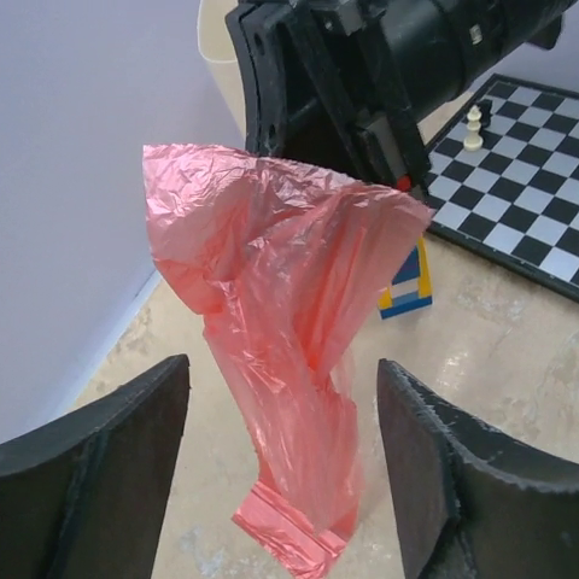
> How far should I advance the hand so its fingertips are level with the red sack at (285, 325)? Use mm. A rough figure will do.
33 millimeters
